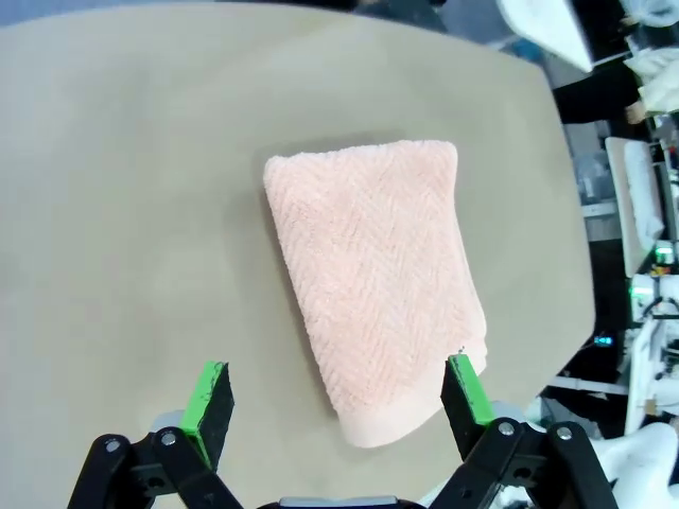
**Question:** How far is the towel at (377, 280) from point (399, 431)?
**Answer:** Around 13.3 cm.

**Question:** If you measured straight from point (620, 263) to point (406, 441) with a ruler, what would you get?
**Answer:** Around 153.1 cm.

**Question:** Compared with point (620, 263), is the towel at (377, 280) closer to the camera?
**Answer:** Yep.

